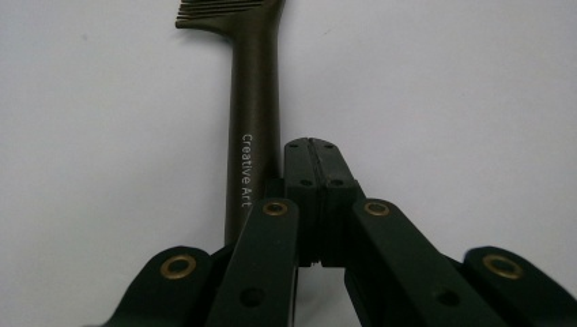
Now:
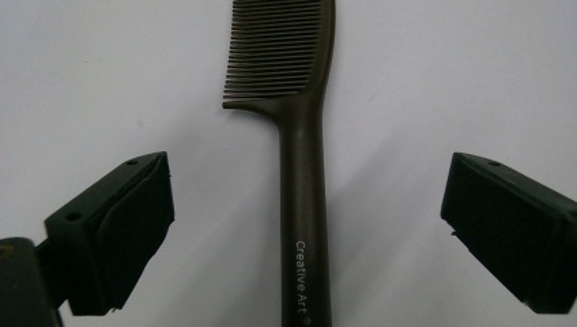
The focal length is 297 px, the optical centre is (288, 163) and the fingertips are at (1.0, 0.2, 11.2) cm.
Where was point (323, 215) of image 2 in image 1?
[275, 114]
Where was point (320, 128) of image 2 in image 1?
[274, 46]
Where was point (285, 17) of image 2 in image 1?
out of view
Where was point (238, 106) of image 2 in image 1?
[192, 25]
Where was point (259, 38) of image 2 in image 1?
out of view
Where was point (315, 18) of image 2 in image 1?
out of view
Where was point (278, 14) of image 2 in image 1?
out of view
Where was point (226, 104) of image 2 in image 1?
[179, 23]
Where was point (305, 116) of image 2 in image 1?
[259, 30]
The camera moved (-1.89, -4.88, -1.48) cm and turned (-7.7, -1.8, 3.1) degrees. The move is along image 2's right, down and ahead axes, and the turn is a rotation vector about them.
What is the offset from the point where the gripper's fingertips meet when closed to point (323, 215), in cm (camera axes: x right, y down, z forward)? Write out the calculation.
Same point in image 1: (275, 114)
Lens distortion: small
With the camera's turn undone = (275, 114) rotated by (7.7, 1.8, -3.1) degrees = (280, 72)
Parallax in y = 72 - 215 = -143 px
Pixels from centre = 72 - 163 = -91 px
Depth = (focal length * move down - pixels from centre * move ahead) / parallax = (297 * (-4.88) - (-91) * (-1.48)) / (-143) = (-1449.36 - 134.68) / (-143) = -1584.04 / (-143) = 11.1 cm
Right of the camera = (x - centre x) * depth / focal length = (323 - 288) * 11.1 / 297 = 1.3 cm
Down from the camera = (y - centre y) * depth / focal length = (215 - 163) * 11.1 / 297 = 1.9 cm
From the fingertips = (right, down, depth) - fingertips = (1.3, 1.9, 11.1) - (1.0, 0.2, 11.2) = (0.3, 1.7, -0.1) cm
Is that point where the fingertips would close? maybe
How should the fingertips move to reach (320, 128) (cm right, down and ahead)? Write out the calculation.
Same point in image 1: (274, 46)
Lens distortion: small
With the camera's turn undone = (274, 46) rotated by (7.7, 1.8, -3.1) degrees = (275, -2)
Parallax in y = -2 - 128 = -130 px
Pixels from centre = -2 - 163 = -165 px
Depth = (focal length * move down - pixels from centre * move ahead) / parallax = (297 * (-4.88) - (-165) * (-1.48)) / (-130) = (-1449.36 - 244.2) / (-130) = -1693.56 / (-130) = 13.0 cm
Right of the camera = (x - centre x) * depth / focal length = (320 - 288) * 13.0 / 297 = 1.4 cm
Down from the camera = (y - centre y) * depth / focal length = (128 - 163) * 13.0 / 297 = -1.5 cm
From the fingertips = (right, down, depth) - fingertips = (1.4, -1.5, 13.0) - (1.0, 0.2, 11.2) = (0.4, -1.7, 1.8) cm
Is that point where the fingertips would close? no
